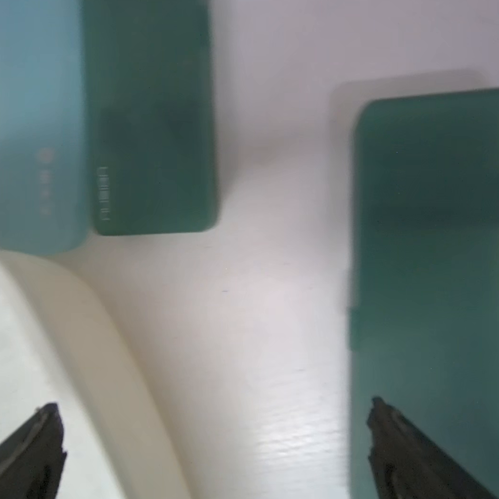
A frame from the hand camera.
Query: In the photo, does the dark green pencil case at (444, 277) appear to the left of the hand? Yes or no?
Result: no
Query: How deep is the dark green pencil case relative to the fingertips, in the gripper's pointing direction?
Result: 55 mm
Query: For the gripper to line up with the dark green pencil case, what vertical move in the tool frame is needed?
Result: 13 mm up
